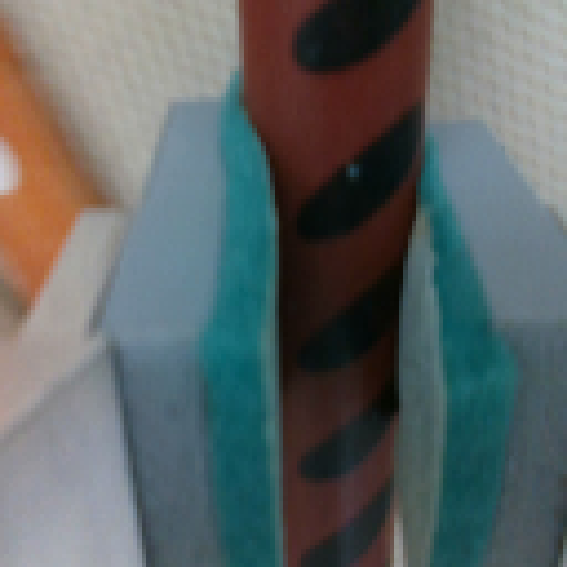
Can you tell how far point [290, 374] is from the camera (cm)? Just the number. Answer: 8.2
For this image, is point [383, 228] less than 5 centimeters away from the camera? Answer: no
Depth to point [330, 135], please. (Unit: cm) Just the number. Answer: 6.9
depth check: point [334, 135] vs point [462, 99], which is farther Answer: point [462, 99]
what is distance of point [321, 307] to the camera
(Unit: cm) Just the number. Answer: 7.7
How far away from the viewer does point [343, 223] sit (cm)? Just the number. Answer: 7.3
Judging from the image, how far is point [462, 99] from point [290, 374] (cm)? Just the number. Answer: 8.7
